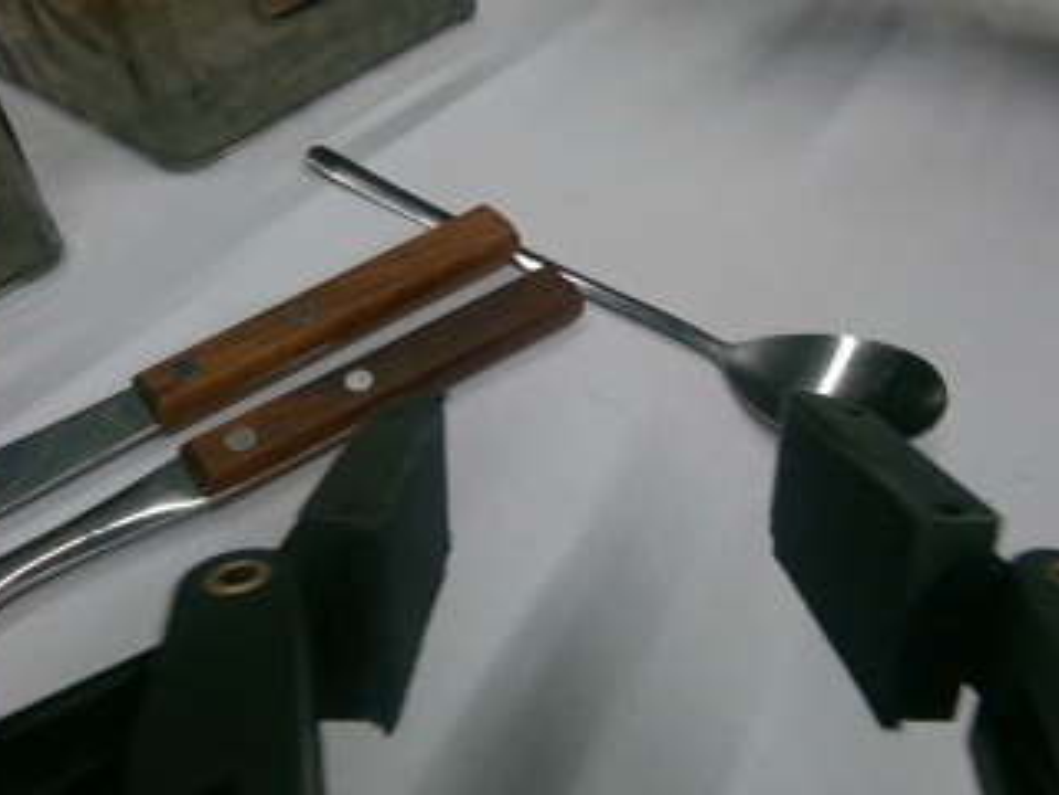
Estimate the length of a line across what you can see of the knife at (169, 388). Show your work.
Real size ≈ 1.3 cm
Endpoints: (158, 366), (187, 422)
Apparent size = √((187 − 158)² + (422 − 366)²) = 63 px
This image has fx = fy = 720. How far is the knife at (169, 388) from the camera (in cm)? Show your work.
Distance from the camera = focal length × real size / apparent size = 720 × 1.3 / 63 = 14.9 cm
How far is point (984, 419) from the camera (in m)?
0.189
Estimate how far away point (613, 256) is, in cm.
20.8
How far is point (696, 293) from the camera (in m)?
0.203
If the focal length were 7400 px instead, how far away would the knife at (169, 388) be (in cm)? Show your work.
Distance from the camera = focal length × real size / apparent size = 7400 × 1.3 / 63 = 152.7 cm
